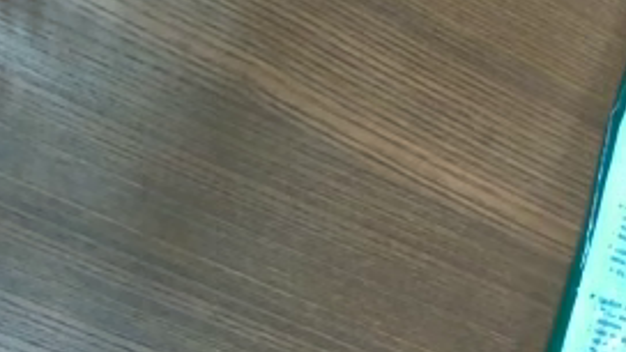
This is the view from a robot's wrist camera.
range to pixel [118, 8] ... 0.266 m
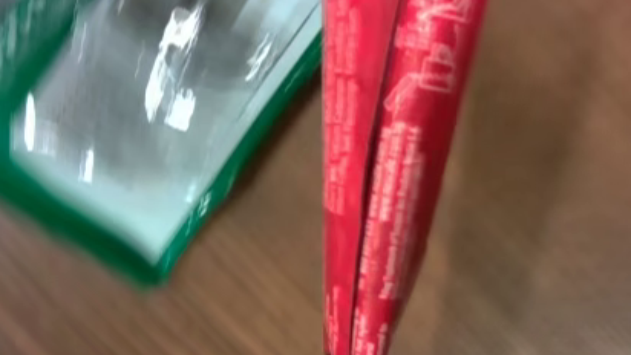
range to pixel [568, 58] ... 0.136 m
